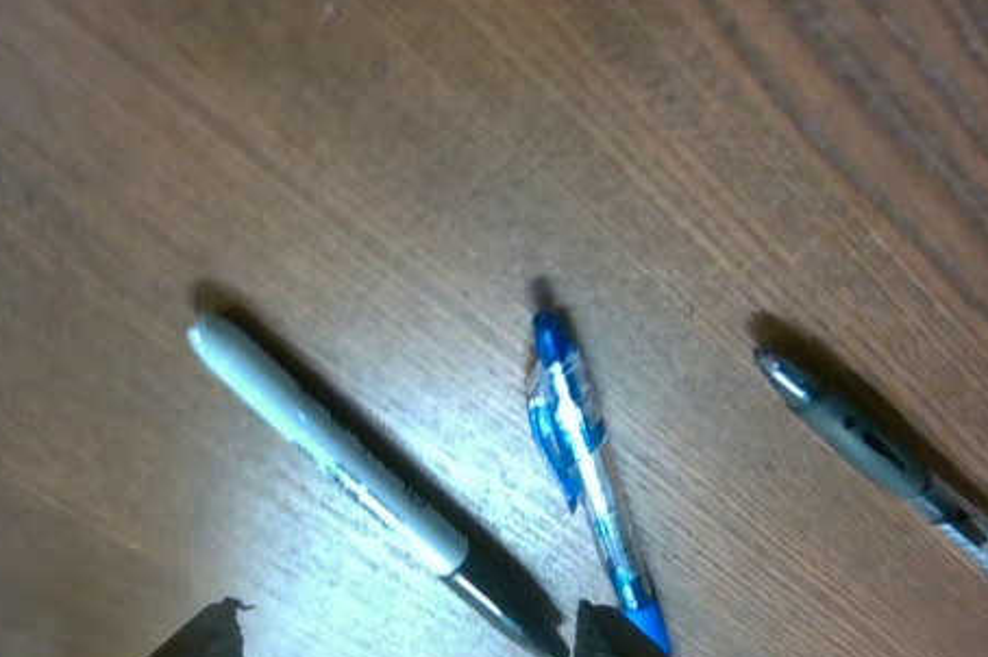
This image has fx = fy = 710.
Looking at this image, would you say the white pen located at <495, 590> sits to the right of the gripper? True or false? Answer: true
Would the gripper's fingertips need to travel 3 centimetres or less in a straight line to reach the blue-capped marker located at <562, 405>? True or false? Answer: false
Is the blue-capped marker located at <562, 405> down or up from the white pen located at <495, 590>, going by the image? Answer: up
